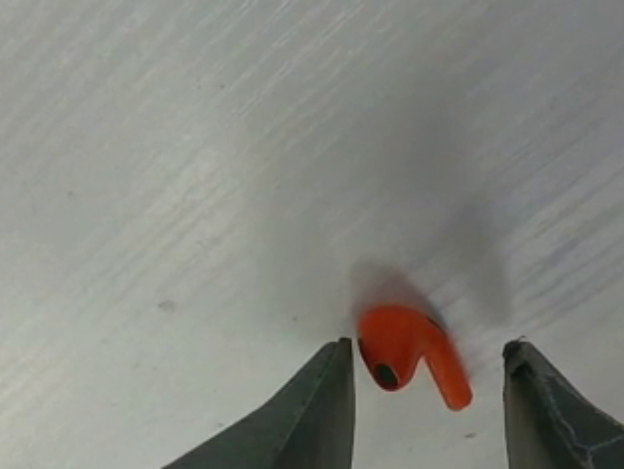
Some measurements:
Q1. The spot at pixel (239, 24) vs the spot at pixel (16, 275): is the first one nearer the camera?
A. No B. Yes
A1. B. Yes

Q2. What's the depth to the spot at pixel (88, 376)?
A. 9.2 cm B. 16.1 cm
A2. B. 16.1 cm

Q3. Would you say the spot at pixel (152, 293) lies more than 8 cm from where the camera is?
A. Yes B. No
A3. A. Yes

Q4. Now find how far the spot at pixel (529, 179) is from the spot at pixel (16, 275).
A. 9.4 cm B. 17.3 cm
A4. A. 9.4 cm

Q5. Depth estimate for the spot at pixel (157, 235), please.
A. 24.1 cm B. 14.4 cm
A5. B. 14.4 cm

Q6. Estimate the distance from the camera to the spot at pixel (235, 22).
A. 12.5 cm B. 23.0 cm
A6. A. 12.5 cm

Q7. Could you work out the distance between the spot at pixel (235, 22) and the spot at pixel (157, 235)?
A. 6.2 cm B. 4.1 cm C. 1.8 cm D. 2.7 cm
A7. B. 4.1 cm

